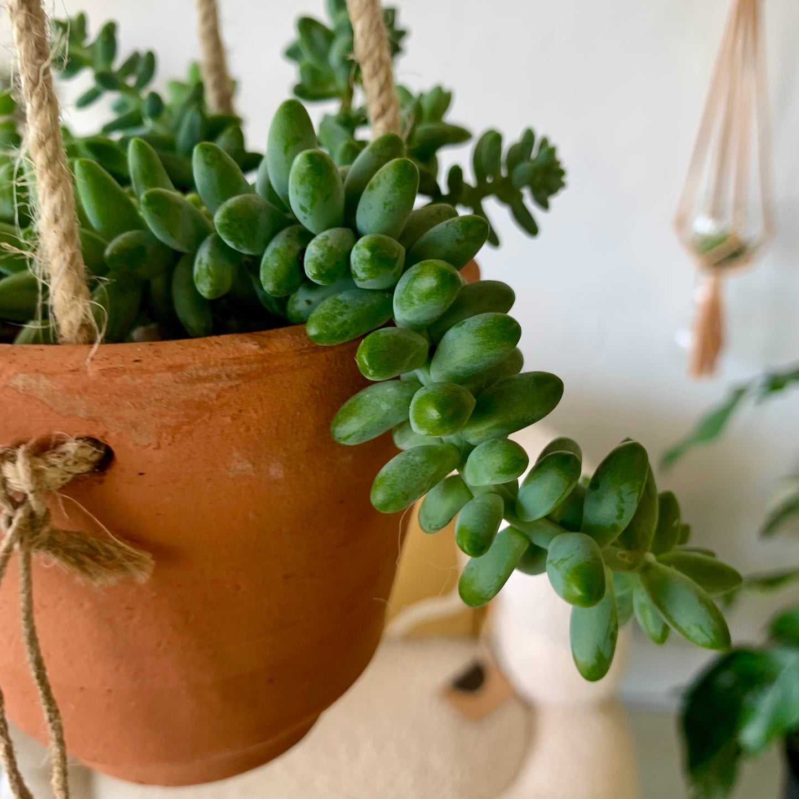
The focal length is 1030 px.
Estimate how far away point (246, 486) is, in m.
0.68
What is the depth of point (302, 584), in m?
0.72
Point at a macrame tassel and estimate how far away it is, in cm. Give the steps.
Location: (707, 329)
Opposite edges: (700, 376), (715, 274)
Size in the image = √((715 - 700)² + (376 - 274)²) = 103 px
Physical size ≈ 12.5 cm
Distance = focal length × physical size / size in the image = 1030 × 12.5 / 103 = 125.0 cm
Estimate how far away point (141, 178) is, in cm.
68.8
